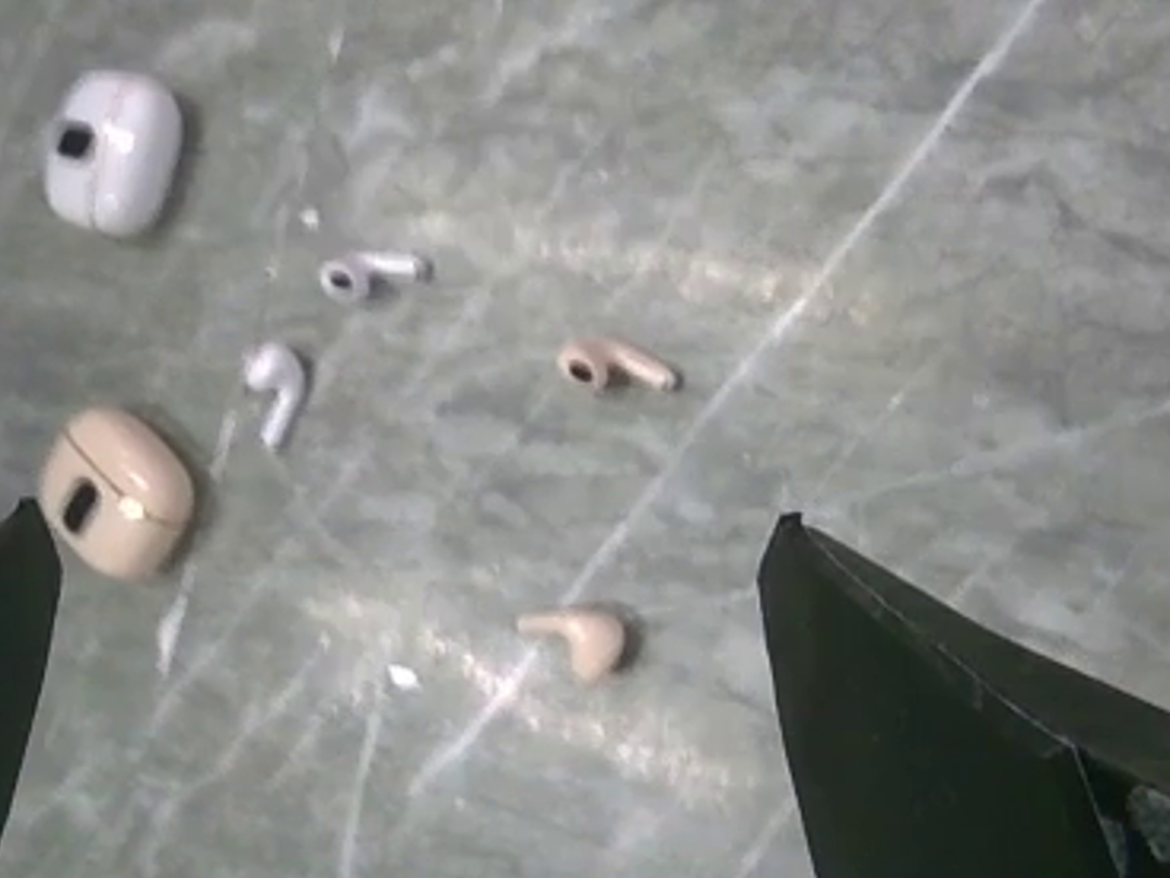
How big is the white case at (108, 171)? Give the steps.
Actual size ≈ 5.3 cm
Edge pixels: (93, 229), (135, 72)
Size in pixels = √((135 - 93)² + (229 - 72)²) = 163 px
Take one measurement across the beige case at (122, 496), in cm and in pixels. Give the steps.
Actual size ≈ 5.4 cm
Edge pixels: (60, 434), (177, 551)
Size in pixels = √((177 - 60)² + (551 - 434)²) = 165 px
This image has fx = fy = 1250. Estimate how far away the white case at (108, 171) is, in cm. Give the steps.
Depth = focal length × actual size / size in pixels = 1250 × 5.3 / 163 = 40.6 cm
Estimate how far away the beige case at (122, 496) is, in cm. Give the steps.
Depth = focal length × actual size / size in pixels = 1250 × 5.4 / 165 = 40.9 cm
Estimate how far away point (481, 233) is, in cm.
36.2
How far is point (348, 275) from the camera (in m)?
0.366
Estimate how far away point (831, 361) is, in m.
0.311
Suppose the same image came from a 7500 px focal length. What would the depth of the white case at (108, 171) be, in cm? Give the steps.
Depth = focal length × actual size / size in pixels = 7500 × 5.3 / 163 = 243.9 cm
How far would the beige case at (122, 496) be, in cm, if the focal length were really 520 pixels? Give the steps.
Depth = focal length × actual size / size in pixels = 520 × 5.4 / 165 = 17.0 cm
